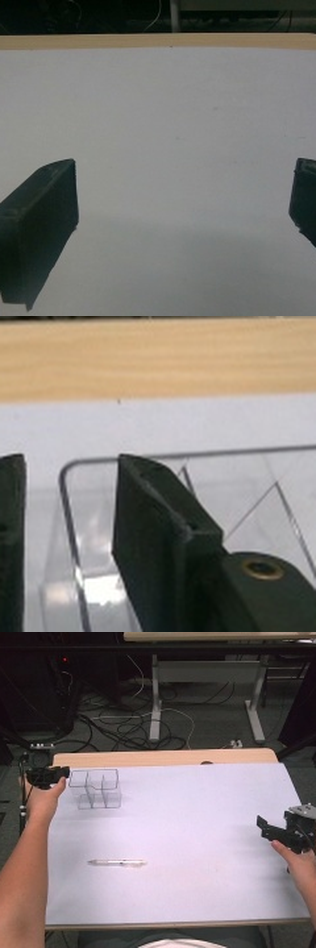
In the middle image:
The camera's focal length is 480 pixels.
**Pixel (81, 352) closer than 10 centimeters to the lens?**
No

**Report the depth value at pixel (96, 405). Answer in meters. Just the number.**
0.300

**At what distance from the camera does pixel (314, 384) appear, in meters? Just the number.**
0.385

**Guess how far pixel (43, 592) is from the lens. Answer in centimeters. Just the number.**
23.0

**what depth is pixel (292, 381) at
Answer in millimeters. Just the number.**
380

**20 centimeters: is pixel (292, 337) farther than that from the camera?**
Yes

